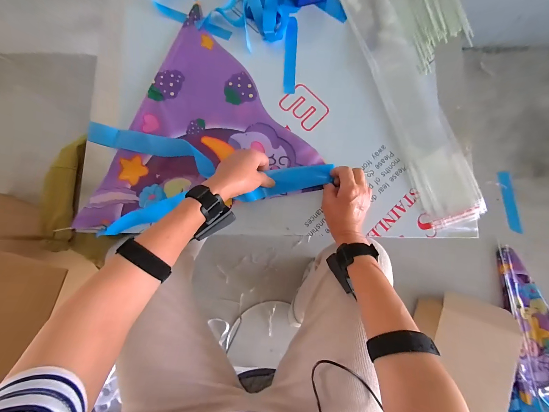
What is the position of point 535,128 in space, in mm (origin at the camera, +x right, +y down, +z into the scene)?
(1043, -311, 942)

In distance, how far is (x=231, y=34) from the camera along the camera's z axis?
513 millimetres

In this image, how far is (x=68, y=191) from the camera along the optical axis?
537 millimetres

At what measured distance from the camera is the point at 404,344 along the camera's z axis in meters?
0.270

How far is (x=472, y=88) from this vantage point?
0.936 metres

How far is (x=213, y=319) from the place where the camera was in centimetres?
84.8

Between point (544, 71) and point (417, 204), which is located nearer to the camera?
point (417, 204)

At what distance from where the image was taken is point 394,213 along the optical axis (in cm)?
45.4

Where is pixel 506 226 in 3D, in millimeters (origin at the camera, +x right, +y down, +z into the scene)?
(863, 76, 877)

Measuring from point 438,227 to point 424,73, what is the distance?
0.318m

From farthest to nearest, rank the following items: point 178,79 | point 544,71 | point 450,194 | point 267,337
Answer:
point 544,71 > point 267,337 > point 178,79 > point 450,194

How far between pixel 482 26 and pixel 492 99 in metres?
0.274

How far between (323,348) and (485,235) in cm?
90.5

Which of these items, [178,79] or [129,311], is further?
[178,79]

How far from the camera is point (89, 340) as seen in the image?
22.1cm

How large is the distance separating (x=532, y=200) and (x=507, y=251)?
0.277 meters

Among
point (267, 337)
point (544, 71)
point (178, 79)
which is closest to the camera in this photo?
point (178, 79)

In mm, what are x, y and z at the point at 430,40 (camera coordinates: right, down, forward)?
(330, -351, 499)

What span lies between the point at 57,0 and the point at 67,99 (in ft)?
1.199

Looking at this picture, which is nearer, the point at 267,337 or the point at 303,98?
the point at 303,98

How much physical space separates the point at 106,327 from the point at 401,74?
63.2 centimetres

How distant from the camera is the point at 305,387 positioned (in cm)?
36.4

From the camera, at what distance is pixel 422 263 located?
115.2 cm
